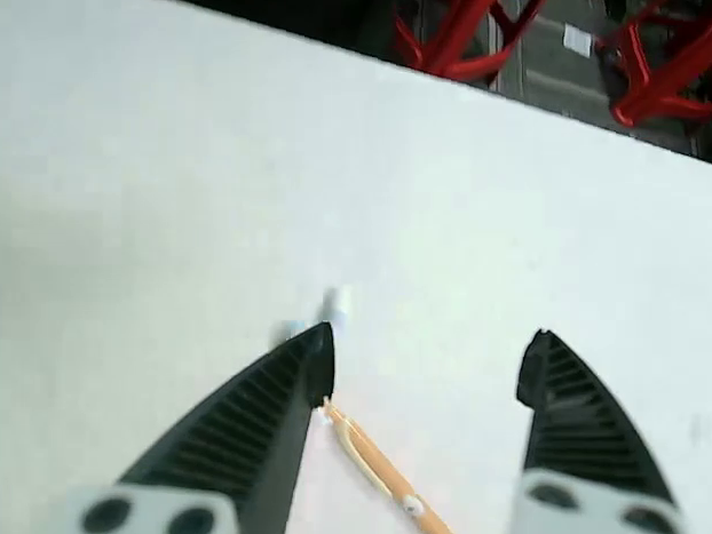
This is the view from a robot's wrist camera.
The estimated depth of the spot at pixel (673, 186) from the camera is 42.5 cm.
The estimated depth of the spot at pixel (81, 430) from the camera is 25.4 cm.
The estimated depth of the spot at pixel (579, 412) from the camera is 9.5 cm.
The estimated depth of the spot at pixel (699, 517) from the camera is 33.6 cm.
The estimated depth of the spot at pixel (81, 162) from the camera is 29.5 cm.
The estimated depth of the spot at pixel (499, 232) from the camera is 36.0 cm.
